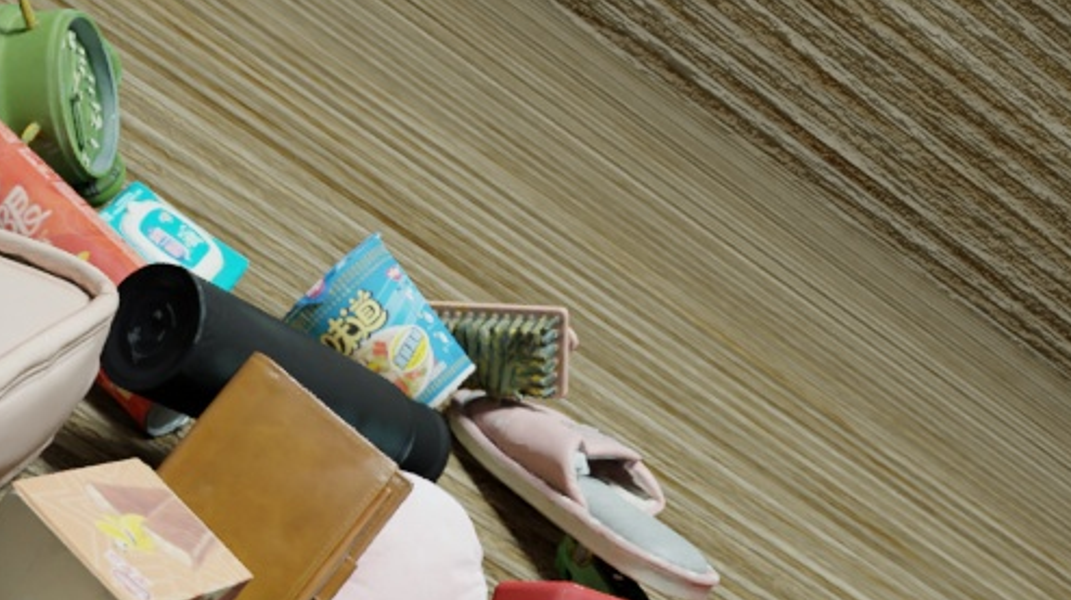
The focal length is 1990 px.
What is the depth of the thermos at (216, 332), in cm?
107.5
